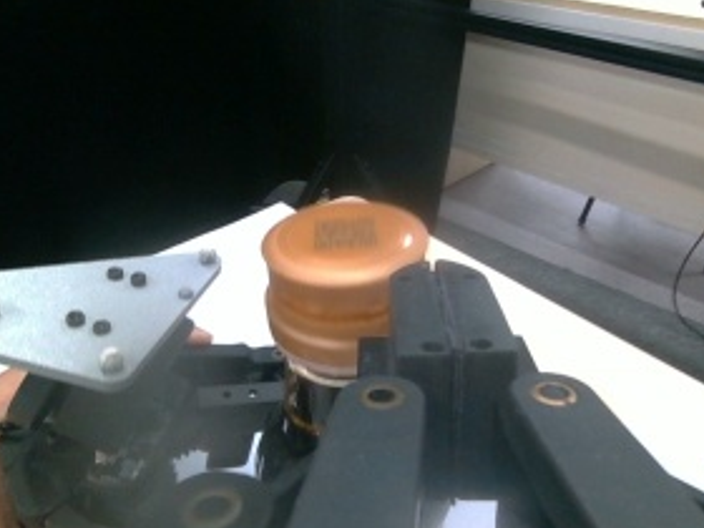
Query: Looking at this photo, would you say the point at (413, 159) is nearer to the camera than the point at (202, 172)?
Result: No.
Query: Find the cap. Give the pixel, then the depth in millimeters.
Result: (345, 285), 112 mm
